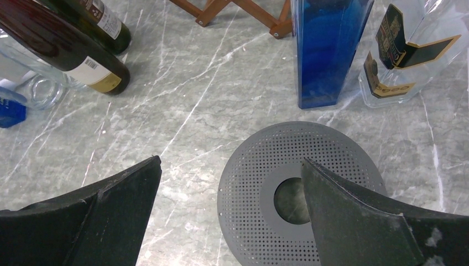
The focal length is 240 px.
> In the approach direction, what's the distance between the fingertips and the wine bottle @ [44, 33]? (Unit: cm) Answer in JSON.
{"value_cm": 23.7}
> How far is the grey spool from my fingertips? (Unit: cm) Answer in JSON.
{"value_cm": 18.0}
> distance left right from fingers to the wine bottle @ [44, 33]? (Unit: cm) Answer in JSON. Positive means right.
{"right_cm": -26.8}
